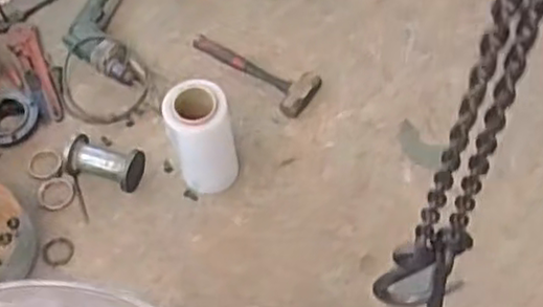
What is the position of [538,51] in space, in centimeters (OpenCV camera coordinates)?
(59.4, -22.6, 165.5)

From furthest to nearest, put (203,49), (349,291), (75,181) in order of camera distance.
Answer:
(203,49)
(75,181)
(349,291)

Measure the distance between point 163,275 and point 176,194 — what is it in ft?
0.60

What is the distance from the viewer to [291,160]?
1.58 metres

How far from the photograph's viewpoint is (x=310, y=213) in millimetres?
1517

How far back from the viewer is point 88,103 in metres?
1.66

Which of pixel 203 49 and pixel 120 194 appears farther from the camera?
pixel 203 49

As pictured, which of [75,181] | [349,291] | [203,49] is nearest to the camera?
[349,291]

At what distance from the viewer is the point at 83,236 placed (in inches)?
58.34

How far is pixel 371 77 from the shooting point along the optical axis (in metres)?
1.67

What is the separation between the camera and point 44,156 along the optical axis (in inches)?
62.50

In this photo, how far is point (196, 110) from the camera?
1.35 meters

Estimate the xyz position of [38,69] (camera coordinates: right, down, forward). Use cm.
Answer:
(-54.9, -19.7, 171.5)

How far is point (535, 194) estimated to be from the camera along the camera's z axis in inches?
57.35

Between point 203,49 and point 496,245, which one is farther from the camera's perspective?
point 203,49

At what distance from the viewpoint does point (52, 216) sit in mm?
1511

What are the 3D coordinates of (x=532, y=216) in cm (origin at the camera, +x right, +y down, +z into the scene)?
(50.3, 12.1, 143.0)

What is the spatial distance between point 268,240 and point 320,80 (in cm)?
40.7

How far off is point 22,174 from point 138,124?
0.27 metres

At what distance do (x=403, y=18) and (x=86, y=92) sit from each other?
763mm

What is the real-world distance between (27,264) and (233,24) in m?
0.77

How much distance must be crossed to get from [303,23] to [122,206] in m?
0.64

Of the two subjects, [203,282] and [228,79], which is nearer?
[203,282]
